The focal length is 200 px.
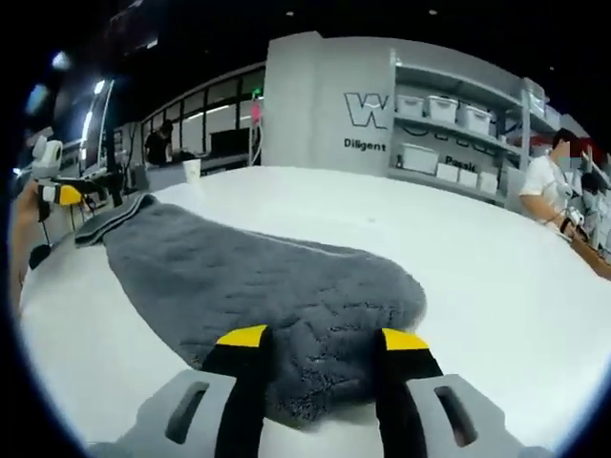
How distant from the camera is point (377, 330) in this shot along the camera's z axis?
0.105 m

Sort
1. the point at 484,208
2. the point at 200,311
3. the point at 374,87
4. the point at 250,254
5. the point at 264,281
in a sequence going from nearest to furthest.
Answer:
the point at 200,311 < the point at 264,281 < the point at 250,254 < the point at 484,208 < the point at 374,87

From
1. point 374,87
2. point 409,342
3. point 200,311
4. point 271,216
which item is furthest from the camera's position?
point 374,87

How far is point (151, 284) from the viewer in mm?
134

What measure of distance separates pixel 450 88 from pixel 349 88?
124.6 cm

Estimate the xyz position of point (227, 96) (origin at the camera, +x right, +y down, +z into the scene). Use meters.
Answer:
(-1.705, -2.699, 2.898)

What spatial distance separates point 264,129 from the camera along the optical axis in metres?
2.398

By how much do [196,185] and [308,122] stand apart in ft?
7.025

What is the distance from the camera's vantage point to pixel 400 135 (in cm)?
205.6

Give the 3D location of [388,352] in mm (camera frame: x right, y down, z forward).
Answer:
(33, 54, 79)

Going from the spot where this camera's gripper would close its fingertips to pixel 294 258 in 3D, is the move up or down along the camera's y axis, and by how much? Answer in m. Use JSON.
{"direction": "up", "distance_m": 0.038}

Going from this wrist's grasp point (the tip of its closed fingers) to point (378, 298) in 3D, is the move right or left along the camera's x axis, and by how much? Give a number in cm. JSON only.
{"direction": "right", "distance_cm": 3.0}

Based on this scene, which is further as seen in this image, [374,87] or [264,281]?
[374,87]

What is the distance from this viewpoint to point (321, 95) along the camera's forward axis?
2.131 m

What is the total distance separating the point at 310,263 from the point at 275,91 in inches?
111.94

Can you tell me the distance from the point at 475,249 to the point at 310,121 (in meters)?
2.521

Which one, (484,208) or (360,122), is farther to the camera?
(360,122)

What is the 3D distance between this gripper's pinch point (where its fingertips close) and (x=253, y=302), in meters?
0.056

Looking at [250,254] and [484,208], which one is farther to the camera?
[484,208]

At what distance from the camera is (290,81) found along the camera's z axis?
204.1 centimetres

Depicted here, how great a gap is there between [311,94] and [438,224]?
8.254 feet

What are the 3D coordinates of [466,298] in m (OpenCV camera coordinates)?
(0.151, 0.061, 0.157)

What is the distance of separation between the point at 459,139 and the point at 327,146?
5.603ft

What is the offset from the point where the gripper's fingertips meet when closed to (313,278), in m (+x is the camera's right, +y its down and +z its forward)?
(-0.014, -0.025, 0.024)

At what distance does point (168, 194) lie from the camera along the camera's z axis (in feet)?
1.610

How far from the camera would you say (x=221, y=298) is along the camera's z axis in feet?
0.438

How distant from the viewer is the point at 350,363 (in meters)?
0.090
